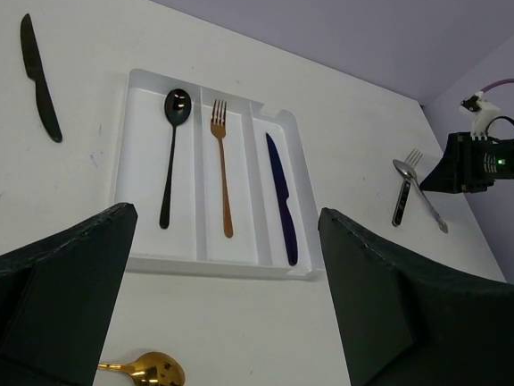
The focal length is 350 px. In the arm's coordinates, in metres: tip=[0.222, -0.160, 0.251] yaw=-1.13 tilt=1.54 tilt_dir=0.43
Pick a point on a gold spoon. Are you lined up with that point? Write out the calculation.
Gold spoon: at (154, 369)
Spot straight below the gripper: (111, 333)
Offset right in the image ≈ 0.041 m
Offset up in the image ≈ -0.027 m
Image right, in the arm's axes = (cos(yaw), sin(yaw)) = (cos(-1.13), sin(-1.13)) = (0.427, -0.904)
Image up, in the arm's axes = (-sin(yaw), cos(yaw)) = (0.904, 0.427)
Move = offset right × image right + offset up × image up = 0.041 × (0.427, -0.904) + (-0.027) × (0.904, 0.427) = (-0.007, -0.049) m
Goal = tip + move = (0.222, -0.160) + (-0.007, -0.049) = (0.215, -0.209) m
Distance to move = √((-0.007)² + (-0.049)²) = 0.049 m
Lined up (within 0.02 m)? 0.049 ≥ 0.02, so no
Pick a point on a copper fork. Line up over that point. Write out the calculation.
Copper fork: at (219, 105)
Spot straight below the gripper: (111, 333)
Offset right in the image ≈ 0.081 m
Offset up in the image ≈ 0.324 m
Image right, in the arm's axes = (cos(yaw), sin(yaw)) = (cos(-1.13), sin(-1.13)) = (0.427, -0.904)
Image up, in the arm's axes = (-sin(yaw), cos(yaw)) = (0.904, 0.427)
Move = offset right × image right + offset up × image up = 0.081 × (0.427, -0.904) + 0.324 × (0.904, 0.427) = (0.327, 0.065) m
Goal = tip + move = (0.222, -0.160) + (0.327, 0.065) = (0.549, -0.095) m
Distance to move = √(0.327² + 0.065²) = 0.333 m
Already lined up (within 0.02 m)? 0.333 ≥ 0.02, so no
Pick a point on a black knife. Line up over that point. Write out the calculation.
Black knife: at (31, 58)
Spot straight below the gripper: (111, 333)
Offset right in the image ≈ -0.170 m
Offset up in the image ≈ 0.303 m
Image right, in the arm's axes = (cos(yaw), sin(yaw)) = (cos(-1.13), sin(-1.13)) = (0.427, -0.904)
Image up, in the arm's axes = (-sin(yaw), cos(yaw)) = (0.904, 0.427)
Move = offset right × image right + offset up × image up = -0.170 × (0.427, -0.904) + 0.303 × (0.904, 0.427) = (0.201, 0.283) m
Goal = tip + move = (0.222, -0.160) + (0.201, 0.283) = (0.423, 0.123) m
Distance to move = √(0.201² + 0.283²) = 0.347 m
Already lined up (within 0.02 m)? 0.347 ≥ 0.02, so no
